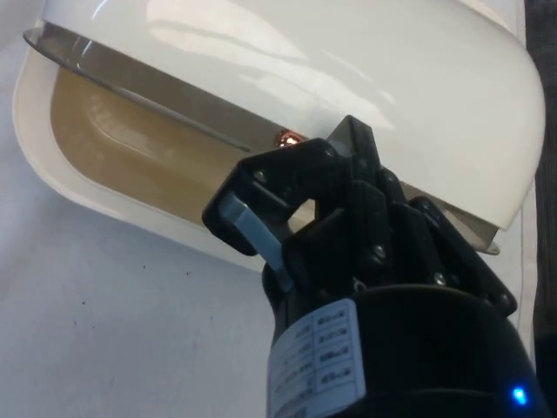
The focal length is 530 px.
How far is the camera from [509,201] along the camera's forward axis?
32.4cm

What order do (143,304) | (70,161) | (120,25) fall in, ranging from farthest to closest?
(143,304) → (70,161) → (120,25)

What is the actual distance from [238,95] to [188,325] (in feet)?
1.19

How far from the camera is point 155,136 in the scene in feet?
1.71

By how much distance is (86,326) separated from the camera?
1.876 feet

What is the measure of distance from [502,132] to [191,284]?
366mm

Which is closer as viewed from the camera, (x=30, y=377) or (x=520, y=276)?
(x=30, y=377)

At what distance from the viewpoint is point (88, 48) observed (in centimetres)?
29.1

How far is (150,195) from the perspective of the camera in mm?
434

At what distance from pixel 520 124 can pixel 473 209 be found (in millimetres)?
59

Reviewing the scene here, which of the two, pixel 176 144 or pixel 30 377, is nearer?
pixel 176 144

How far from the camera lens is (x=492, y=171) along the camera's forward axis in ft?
1.04

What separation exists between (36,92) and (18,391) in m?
0.37

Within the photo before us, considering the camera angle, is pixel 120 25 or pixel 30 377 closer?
pixel 120 25

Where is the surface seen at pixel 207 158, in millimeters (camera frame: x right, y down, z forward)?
(-73, -60, 534)

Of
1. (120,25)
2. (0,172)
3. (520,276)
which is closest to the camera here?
(120,25)

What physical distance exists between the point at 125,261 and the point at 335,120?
1.119 feet

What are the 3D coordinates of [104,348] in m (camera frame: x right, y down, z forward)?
(-0.193, 0.143, 0.583)

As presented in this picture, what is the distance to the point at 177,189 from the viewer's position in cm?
48.8

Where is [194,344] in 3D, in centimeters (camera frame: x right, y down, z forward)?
(-9.6, 14.2, 59.8)

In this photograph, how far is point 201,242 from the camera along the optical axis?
41.8 cm

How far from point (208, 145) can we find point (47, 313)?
0.25 meters

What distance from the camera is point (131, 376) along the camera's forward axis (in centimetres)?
59.8
